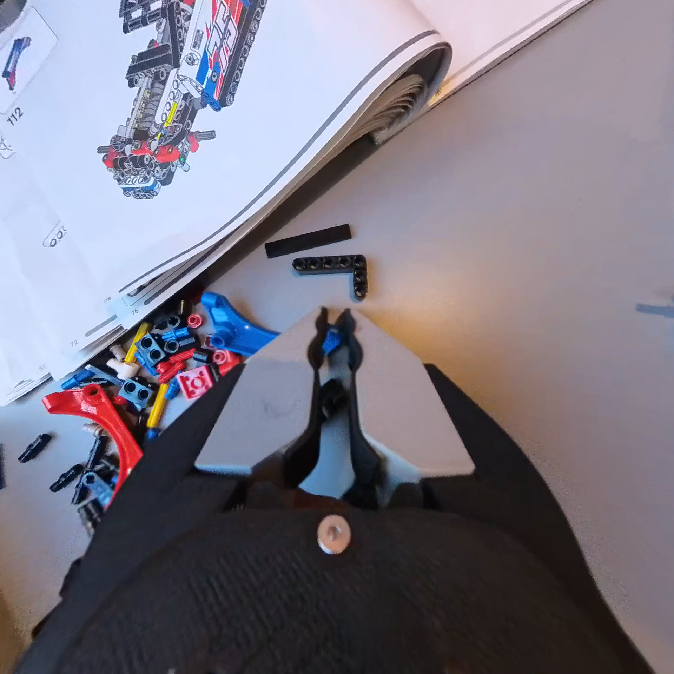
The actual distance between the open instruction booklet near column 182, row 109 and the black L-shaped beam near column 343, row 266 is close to 4.2 inches.
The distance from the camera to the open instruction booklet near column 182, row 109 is 5.3 inches.
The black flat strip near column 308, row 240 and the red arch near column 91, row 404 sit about 5.6 inches from each other.
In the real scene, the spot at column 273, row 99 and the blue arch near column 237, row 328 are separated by 4.2 inches, point to point.
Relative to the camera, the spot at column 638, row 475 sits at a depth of 5.6 inches.
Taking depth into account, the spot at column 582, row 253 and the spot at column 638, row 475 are 4.6 inches apart.
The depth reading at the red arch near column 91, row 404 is 5.8 inches.
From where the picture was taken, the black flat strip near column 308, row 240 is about 6.1 inches away.
